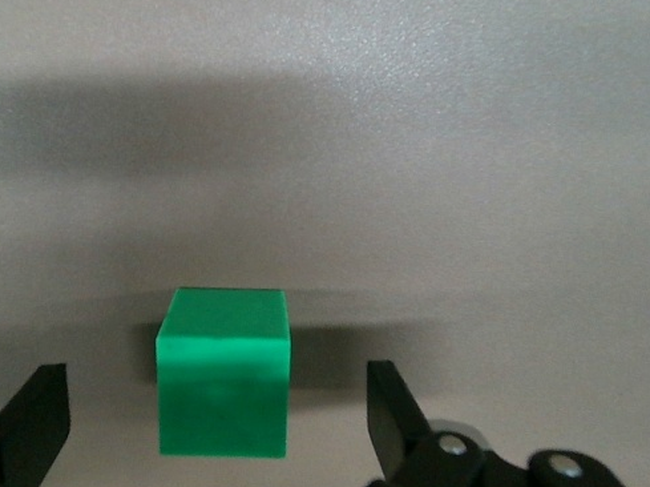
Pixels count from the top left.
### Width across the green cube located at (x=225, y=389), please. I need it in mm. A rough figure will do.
35 mm

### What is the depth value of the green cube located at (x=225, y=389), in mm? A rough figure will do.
135 mm

